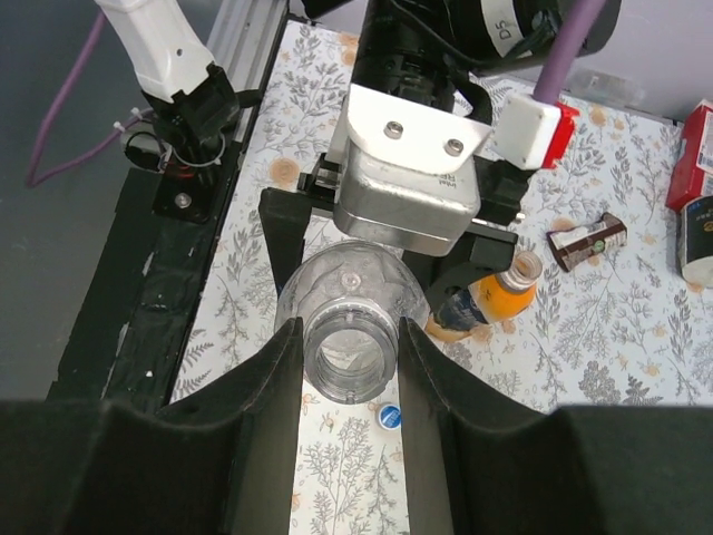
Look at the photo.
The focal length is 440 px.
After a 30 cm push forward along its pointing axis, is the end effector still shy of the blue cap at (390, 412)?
no
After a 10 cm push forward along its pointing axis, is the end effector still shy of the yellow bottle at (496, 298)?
yes
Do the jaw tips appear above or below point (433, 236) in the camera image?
In the camera image, the jaw tips are below point (433, 236).
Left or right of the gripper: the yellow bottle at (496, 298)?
Should be right.
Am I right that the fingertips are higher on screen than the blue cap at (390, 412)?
Yes.
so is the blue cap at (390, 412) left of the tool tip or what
no
